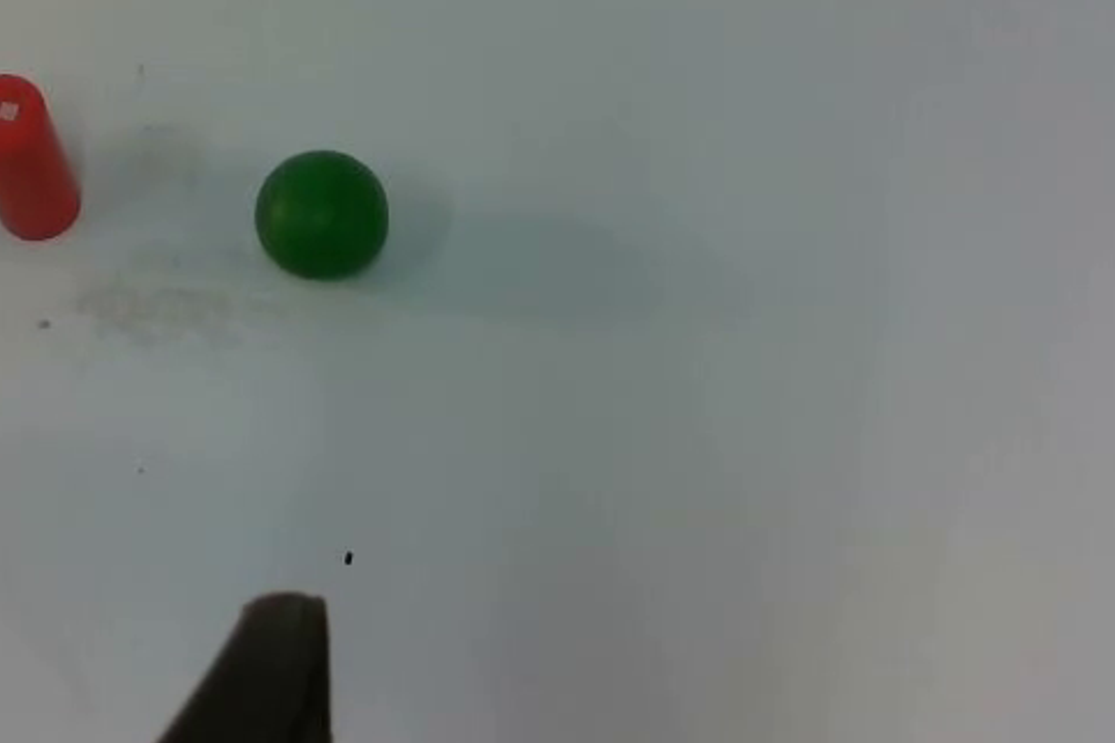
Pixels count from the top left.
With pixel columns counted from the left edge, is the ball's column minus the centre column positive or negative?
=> Negative
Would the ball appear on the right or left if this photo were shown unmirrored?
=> Left
